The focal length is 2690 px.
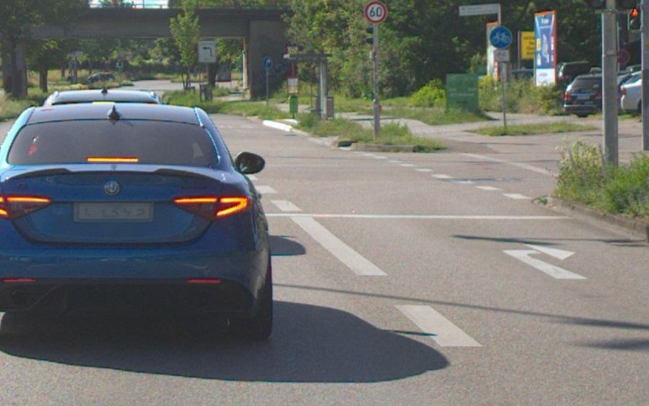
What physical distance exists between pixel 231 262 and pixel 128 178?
76 centimetres

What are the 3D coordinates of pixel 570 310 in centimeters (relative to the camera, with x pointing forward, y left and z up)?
(1895, -171, -75)

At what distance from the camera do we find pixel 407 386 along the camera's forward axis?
14.0m

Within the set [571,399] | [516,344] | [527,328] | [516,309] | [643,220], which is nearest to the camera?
[571,399]

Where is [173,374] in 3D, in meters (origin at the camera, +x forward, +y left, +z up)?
(14.37, 0.81, -0.91)

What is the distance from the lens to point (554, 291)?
20.4 m

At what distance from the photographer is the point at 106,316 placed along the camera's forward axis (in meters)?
15.6

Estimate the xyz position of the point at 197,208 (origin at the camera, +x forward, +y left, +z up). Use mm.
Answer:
(15319, 727, -35)

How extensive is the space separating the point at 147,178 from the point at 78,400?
8.03 ft

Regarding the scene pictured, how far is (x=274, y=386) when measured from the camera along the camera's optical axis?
13.8m

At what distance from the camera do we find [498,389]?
13947mm

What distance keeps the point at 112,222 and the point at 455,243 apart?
11.6 m

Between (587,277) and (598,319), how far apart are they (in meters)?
4.07

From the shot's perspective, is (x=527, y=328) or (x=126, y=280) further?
(x=527, y=328)

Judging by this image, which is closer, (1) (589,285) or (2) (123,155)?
(2) (123,155)

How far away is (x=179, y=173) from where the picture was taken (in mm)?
15320

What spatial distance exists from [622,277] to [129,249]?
783 cm

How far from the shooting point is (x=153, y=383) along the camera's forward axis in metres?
13.8

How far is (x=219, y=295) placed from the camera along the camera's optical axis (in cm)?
1523

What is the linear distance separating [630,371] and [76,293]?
123 inches

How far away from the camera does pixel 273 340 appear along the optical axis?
16.1 m

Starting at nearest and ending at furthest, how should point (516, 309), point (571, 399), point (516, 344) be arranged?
point (571, 399), point (516, 344), point (516, 309)
